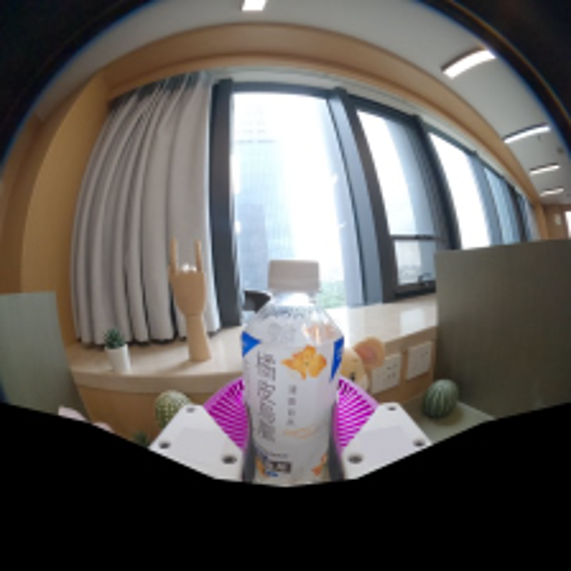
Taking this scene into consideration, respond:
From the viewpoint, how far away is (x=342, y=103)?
3.331 feet

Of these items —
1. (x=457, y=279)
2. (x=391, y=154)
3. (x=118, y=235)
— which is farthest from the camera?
(x=391, y=154)

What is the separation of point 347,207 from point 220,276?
77.3 cm

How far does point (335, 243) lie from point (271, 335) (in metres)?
1.09

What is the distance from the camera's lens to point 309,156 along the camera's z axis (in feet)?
3.57

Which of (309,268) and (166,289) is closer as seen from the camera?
(309,268)

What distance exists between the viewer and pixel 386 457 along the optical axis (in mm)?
55

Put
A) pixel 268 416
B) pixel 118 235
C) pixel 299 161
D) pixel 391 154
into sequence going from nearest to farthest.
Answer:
1. pixel 268 416
2. pixel 118 235
3. pixel 299 161
4. pixel 391 154

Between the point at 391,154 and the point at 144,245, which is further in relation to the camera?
the point at 391,154

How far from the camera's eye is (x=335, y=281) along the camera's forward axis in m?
1.12

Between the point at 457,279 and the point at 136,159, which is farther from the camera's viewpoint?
the point at 136,159

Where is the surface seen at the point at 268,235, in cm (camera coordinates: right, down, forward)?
(-8.1, -22.8, 102.5)

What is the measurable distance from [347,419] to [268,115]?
1.41 m

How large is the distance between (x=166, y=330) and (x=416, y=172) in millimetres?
1700

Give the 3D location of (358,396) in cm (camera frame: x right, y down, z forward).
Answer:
(3.9, 6.1, 10.6)

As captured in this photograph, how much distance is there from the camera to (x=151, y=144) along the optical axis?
628mm

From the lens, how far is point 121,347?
36.4cm

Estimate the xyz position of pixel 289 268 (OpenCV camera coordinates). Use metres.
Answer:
(0.001, -0.007, 0.104)

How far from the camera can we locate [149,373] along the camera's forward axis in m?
0.37

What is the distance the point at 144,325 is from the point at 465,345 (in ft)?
2.98

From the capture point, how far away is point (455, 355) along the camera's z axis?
42.4 centimetres

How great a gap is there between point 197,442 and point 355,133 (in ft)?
4.62

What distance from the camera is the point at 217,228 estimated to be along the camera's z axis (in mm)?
866
